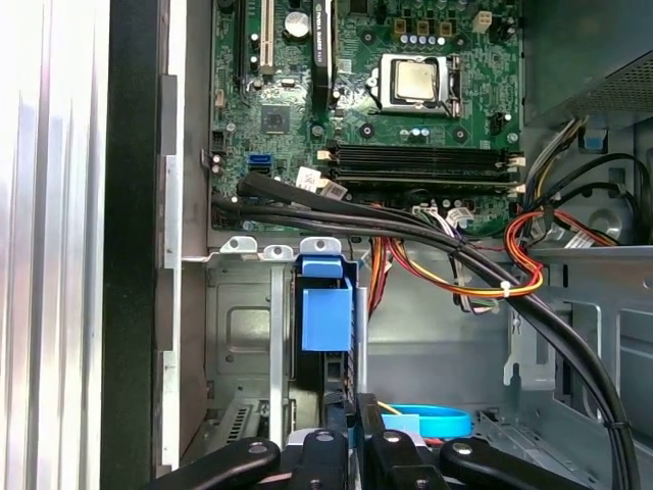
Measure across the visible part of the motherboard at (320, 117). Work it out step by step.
Physical span ≈ 24.5 cm
Edges: (211, 117), (519, 117)
Span in the image = 519 - 211 = 308 px
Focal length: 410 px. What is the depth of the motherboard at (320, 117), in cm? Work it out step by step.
Depth = focal length * physical span / span in the image = 410 * 24.5 / 308 = 32.6 cm
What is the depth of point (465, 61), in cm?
32.2
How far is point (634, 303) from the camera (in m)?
0.211
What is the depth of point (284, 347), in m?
0.172
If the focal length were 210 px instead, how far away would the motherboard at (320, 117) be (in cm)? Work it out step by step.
Depth = focal length * physical span / span in the image = 210 * 24.5 / 308 = 16.7 cm
